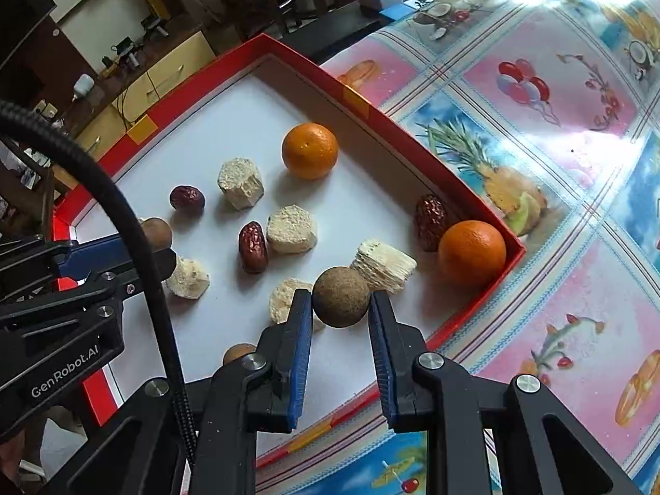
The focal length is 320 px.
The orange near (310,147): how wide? 0.033 m
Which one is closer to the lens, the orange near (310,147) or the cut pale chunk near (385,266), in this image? the cut pale chunk
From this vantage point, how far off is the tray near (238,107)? 0.243 m
